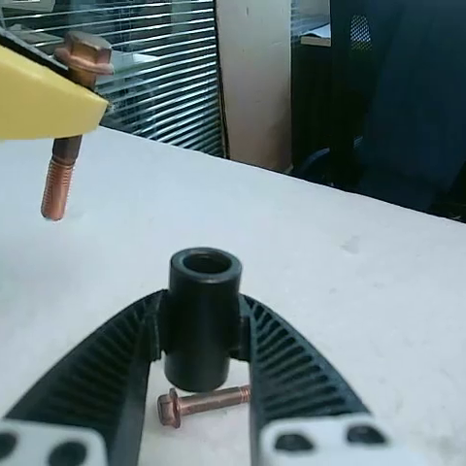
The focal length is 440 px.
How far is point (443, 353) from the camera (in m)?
0.286
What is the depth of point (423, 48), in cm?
45.6
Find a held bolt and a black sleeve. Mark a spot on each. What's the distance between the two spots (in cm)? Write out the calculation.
Held bolt: pixel (58, 186), depth: about 17.4 cm
Black sleeve: pixel (204, 315), depth: about 11.9 cm
Offset across the image: about 7.2 cm
Depth offset = 17.4 - 11.9 = 5.5 cm
Total distance = sqrt(offset across the image^2 + depth offset^2) = sqrt(7.2^2 + 5.5^2) = 9.1 cm
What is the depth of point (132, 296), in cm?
32.9
